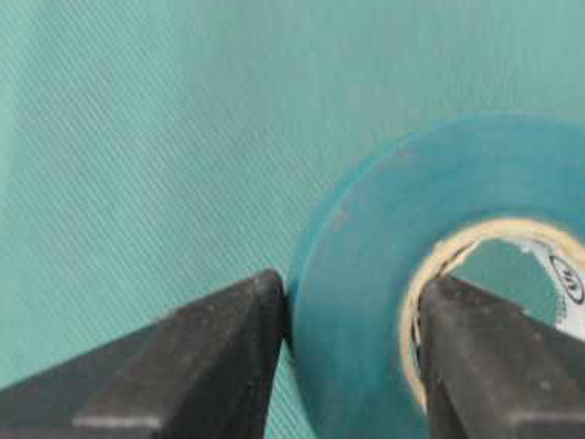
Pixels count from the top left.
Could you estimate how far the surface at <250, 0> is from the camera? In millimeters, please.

229mm from the camera.

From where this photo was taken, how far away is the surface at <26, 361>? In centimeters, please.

Depth: 21.0cm.

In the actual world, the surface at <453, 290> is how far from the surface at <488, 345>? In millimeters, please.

Looks like 29mm.

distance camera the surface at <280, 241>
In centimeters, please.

I'd say 21.9cm.

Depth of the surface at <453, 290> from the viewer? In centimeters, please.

Its depth is about 14.0cm.

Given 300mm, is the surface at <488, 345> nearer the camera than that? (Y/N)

Y.

